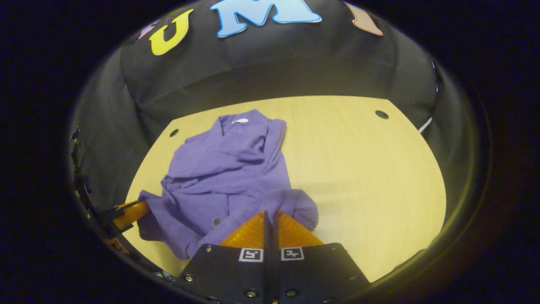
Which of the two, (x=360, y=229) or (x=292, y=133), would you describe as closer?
(x=360, y=229)

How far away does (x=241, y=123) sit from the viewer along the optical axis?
416mm

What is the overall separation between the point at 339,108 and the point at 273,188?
15.31 inches

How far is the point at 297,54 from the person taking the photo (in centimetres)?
33.3

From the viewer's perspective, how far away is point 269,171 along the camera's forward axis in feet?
0.880

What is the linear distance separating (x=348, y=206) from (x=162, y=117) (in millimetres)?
981

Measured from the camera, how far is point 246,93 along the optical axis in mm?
497

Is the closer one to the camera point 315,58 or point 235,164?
point 235,164

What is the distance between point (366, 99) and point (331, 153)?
1.315 ft

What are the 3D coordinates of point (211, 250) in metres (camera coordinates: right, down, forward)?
(-0.039, 0.070, 0.060)

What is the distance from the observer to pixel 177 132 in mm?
506

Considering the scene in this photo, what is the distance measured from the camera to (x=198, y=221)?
8.45 inches

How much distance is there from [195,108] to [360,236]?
79.7 cm

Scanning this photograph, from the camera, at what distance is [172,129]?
549 mm

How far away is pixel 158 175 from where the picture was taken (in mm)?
345

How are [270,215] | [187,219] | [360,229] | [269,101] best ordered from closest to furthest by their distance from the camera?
[270,215], [360,229], [187,219], [269,101]

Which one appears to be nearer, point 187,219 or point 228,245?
point 228,245

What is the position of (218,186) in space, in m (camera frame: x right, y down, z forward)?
(-0.105, 0.072, 0.250)

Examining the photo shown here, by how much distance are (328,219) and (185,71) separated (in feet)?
2.418

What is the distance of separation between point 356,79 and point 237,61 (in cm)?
46.6

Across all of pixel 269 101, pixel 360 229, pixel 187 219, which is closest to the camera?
pixel 360 229

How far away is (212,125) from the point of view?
1.541 ft

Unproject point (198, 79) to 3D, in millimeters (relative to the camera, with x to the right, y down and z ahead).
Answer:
(-308, -367, 427)
